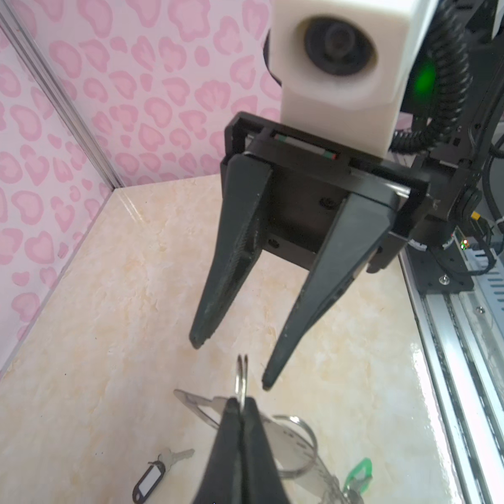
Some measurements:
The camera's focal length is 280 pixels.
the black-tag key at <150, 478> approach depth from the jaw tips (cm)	14.2
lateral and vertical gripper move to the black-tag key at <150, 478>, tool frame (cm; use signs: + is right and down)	(-11.0, 31.6)
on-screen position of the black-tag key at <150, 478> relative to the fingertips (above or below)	below
